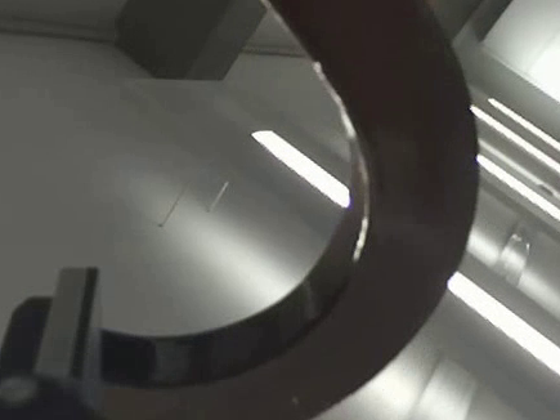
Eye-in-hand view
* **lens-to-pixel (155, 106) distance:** 10 feet
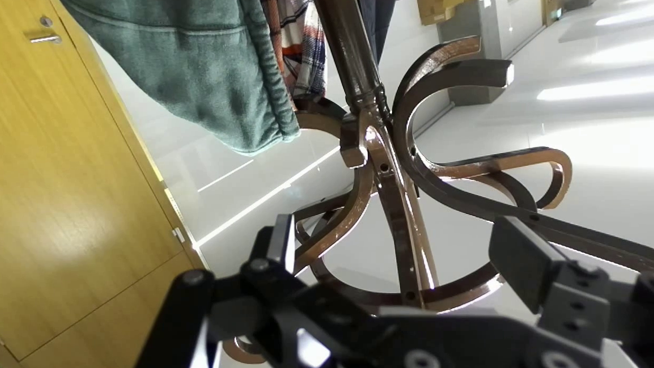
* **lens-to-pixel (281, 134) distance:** 1 foot
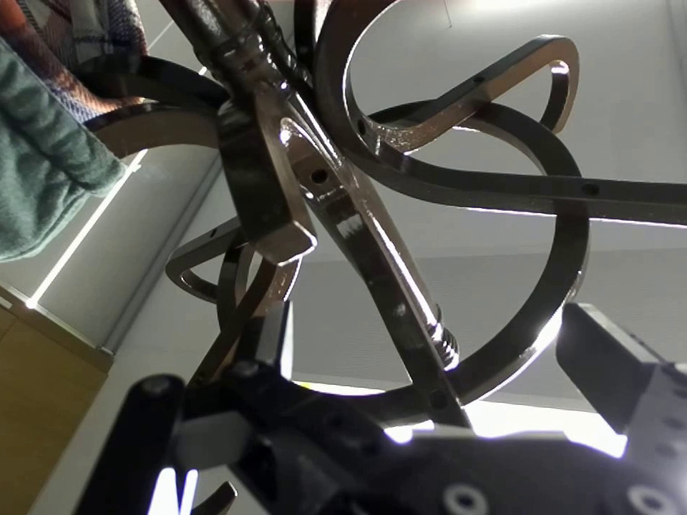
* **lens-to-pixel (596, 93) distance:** 7 feet
